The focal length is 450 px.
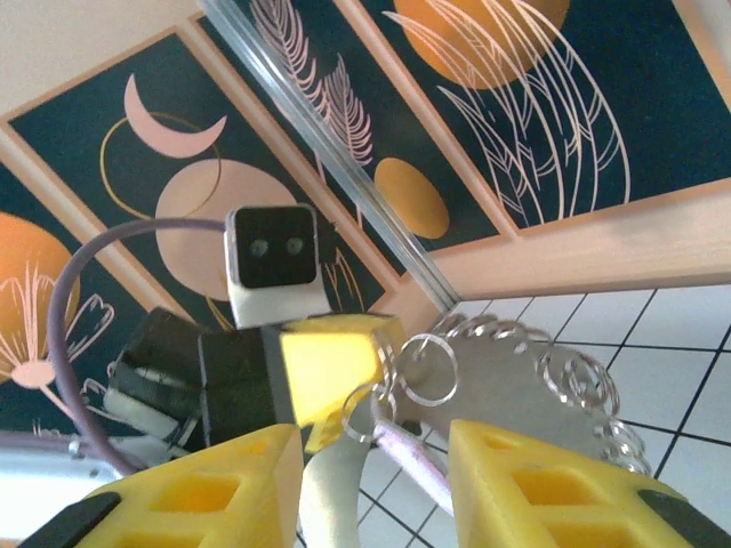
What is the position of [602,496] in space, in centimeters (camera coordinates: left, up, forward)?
(-3.3, -3.0, 6.2)

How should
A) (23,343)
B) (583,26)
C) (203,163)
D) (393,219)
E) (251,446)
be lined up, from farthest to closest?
(393,219), (203,163), (23,343), (583,26), (251,446)

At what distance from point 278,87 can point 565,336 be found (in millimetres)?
652

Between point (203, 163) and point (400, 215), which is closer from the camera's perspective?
point (203, 163)

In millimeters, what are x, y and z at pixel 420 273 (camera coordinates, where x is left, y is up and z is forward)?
(-115, 11, 932)

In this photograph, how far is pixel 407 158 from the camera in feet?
2.506

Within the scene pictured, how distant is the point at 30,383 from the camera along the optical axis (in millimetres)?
656

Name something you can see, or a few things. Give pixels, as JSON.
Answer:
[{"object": "keyring", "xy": [559, 394]}]

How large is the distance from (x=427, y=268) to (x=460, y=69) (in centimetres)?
43.9

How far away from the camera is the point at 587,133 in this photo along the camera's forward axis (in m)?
0.510

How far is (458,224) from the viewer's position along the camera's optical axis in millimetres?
788

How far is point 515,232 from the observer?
0.700m

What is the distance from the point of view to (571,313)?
24.81 inches

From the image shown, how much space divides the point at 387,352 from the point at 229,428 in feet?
0.306

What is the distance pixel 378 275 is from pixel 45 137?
606 mm

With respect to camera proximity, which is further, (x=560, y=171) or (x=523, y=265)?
(x=523, y=265)

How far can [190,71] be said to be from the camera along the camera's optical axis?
31.02 inches

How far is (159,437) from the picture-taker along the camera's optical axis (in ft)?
0.907
